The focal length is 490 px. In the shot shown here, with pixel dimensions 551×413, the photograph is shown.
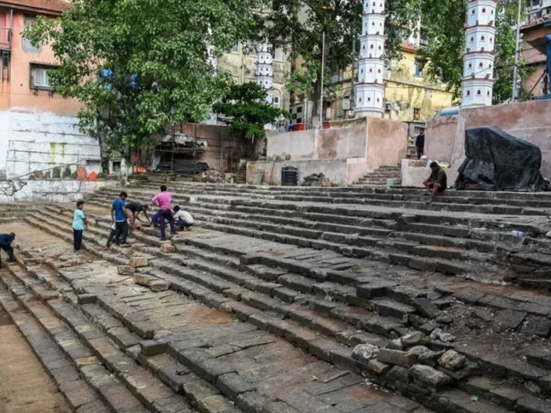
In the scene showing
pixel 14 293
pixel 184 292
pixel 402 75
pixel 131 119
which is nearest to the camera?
pixel 184 292

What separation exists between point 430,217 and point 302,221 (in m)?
3.08

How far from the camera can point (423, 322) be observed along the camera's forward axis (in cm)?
497

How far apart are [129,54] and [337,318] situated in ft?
57.6

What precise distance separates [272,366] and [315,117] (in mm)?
18733

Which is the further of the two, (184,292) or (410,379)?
(184,292)

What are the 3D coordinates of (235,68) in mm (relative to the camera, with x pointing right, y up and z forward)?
(-2450, 8498, 30655)

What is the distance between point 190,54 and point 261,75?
6403mm

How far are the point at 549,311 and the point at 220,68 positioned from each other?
26716 mm

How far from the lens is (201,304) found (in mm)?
7549

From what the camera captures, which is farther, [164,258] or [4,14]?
[4,14]

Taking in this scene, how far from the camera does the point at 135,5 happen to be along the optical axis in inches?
702

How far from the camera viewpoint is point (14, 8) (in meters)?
22.3

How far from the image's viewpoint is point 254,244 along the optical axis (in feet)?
32.3

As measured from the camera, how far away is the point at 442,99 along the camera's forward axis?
3181cm

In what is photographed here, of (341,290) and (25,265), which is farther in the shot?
(25,265)

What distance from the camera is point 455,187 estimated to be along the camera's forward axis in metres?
11.2

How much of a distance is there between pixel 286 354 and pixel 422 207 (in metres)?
5.95

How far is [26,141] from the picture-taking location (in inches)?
906

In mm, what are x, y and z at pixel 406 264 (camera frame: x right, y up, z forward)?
(1906, -853, 7091)

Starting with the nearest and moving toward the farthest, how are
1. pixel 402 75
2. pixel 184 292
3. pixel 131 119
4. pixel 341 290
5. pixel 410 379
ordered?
pixel 410 379
pixel 341 290
pixel 184 292
pixel 131 119
pixel 402 75

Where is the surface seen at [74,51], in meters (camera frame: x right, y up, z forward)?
(-7.73, 5.99, 19.66)

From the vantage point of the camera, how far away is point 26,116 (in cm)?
2299
